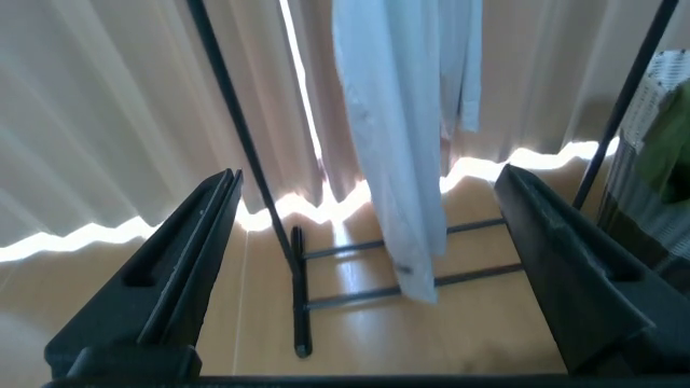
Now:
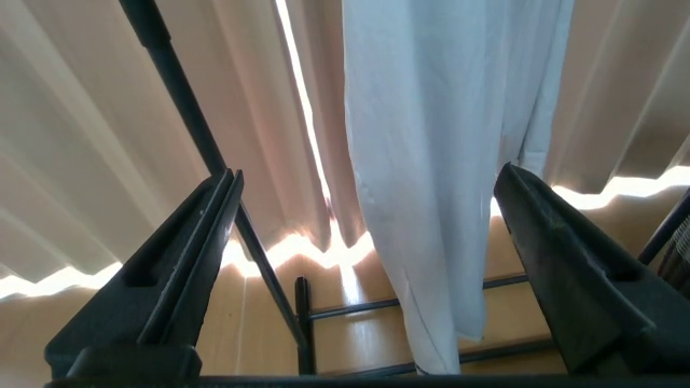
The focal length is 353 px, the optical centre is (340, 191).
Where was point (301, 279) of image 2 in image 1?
[296, 229]
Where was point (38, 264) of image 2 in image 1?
[66, 220]
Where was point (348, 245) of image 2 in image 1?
[338, 200]
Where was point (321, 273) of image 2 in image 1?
[314, 223]
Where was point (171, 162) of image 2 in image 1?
[186, 121]
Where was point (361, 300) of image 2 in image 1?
[350, 242]
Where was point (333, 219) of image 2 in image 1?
[325, 178]
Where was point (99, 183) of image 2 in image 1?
[124, 141]
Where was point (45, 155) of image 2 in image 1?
[82, 114]
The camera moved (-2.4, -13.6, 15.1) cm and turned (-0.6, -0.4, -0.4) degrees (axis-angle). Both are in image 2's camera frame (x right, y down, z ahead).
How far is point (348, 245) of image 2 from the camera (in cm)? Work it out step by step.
Match in image 1: (338, 200)
Lens distortion: small
Corrected for the turn = (338, 200) rotated by (0.6, 0.4, 0.4) degrees = (340, 196)
Parallax in y = 196 − 245 = -49 px
Pixels from centre = 196 − 191 = 5 px
Depth = (focal length × move down − pixels from centre × move ahead) ÷ parallax = (353 × (-13.6) − 5 × 15.1) ÷ (-49) = (-4800.8 − 75.5) ÷ (-49) = -4876.3 ÷ (-49) = 99.5 cm
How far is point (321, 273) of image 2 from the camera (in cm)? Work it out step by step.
Match in image 1: (314, 223)
Lens distortion: small
Corrected for the turn = (314, 223) rotated by (0.6, 0.4, 0.4) degrees = (316, 219)
Parallax in y = 219 − 273 = -54 px
Pixels from centre = 219 − 191 = 28 px
Depth = (focal length × move down − pixels from centre × move ahead) ÷ parallax = (353 × (-13.6) − 28 × 15.1) ÷ (-54) = (-4800.8 − 422.8) ÷ (-54) = -5223.6 ÷ (-54) = 96.7 cm
